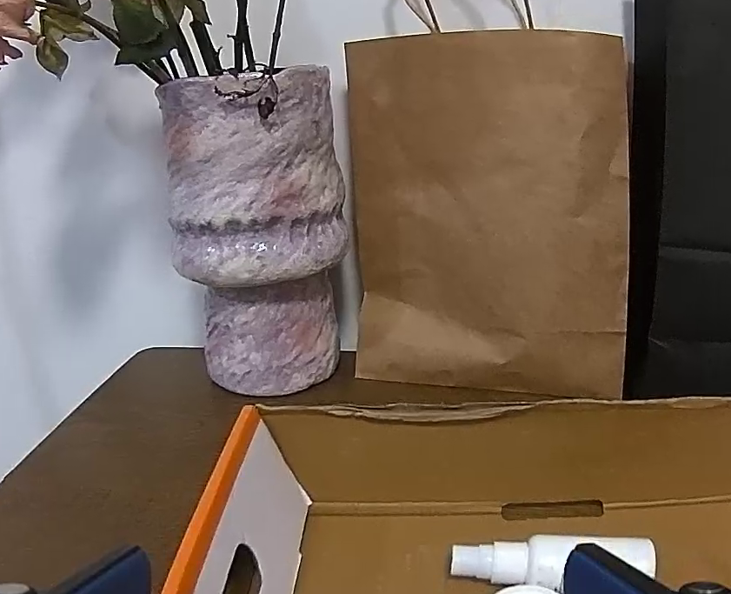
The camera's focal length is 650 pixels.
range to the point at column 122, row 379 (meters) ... 0.537
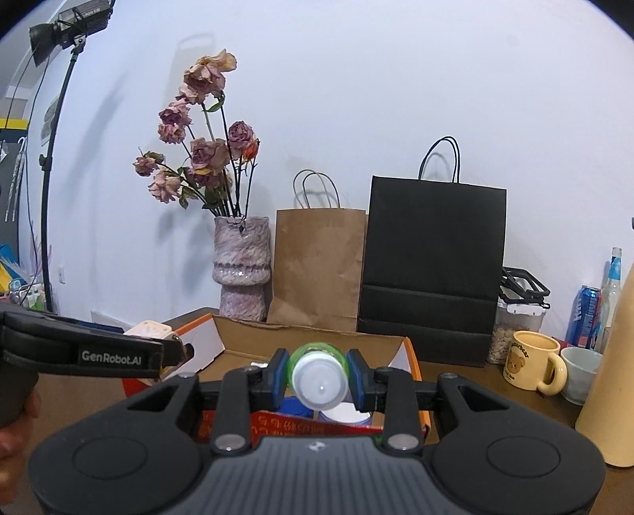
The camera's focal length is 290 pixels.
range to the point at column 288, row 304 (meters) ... 0.650
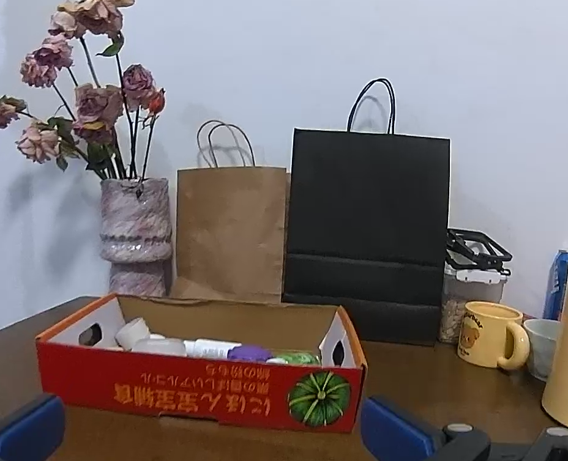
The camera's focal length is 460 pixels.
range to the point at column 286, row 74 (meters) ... 0.824
